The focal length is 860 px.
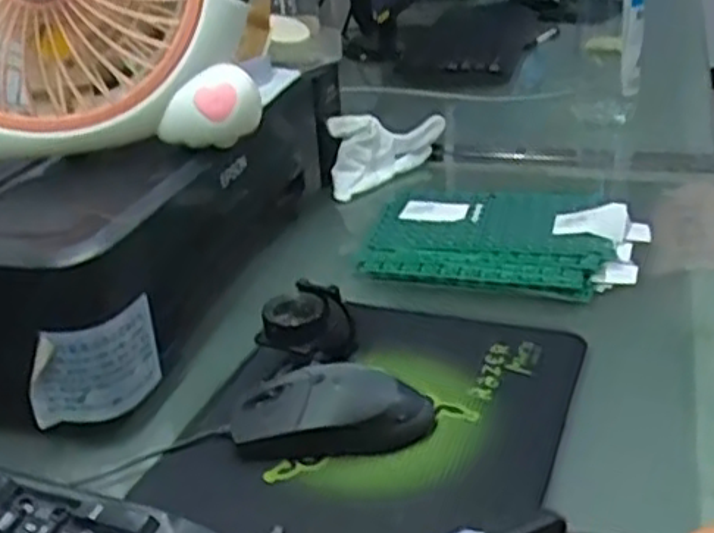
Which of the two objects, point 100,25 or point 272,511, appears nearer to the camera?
point 272,511

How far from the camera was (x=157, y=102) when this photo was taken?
0.557m

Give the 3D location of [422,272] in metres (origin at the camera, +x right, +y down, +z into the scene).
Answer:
(0.050, 0.005, 0.653)

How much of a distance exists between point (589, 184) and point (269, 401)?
0.512 m

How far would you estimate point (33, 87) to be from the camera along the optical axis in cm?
60.3

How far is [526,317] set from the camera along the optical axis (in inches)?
23.61

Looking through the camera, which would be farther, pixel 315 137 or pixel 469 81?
pixel 469 81

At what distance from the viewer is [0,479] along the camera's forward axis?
41.9cm

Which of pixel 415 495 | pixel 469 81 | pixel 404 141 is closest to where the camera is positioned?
pixel 415 495

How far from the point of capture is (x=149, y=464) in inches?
19.23

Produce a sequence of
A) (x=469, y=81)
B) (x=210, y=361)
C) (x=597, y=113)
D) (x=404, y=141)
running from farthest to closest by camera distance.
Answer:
(x=469, y=81), (x=597, y=113), (x=404, y=141), (x=210, y=361)

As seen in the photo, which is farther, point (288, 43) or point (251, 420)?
point (288, 43)

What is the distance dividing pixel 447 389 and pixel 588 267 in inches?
7.05

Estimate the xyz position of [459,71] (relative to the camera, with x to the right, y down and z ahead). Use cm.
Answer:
(14.4, -27.6, 121.4)

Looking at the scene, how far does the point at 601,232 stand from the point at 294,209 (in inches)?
10.13

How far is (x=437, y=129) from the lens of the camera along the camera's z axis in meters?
0.920

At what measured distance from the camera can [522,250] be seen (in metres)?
0.655

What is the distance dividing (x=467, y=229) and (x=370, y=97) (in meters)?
0.718

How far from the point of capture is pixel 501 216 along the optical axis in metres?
0.705

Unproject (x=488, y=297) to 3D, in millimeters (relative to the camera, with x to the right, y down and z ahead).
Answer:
(96, 23, 624)

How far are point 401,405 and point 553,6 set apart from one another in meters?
1.470

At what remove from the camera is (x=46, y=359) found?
478mm

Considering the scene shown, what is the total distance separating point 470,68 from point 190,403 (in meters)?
0.785
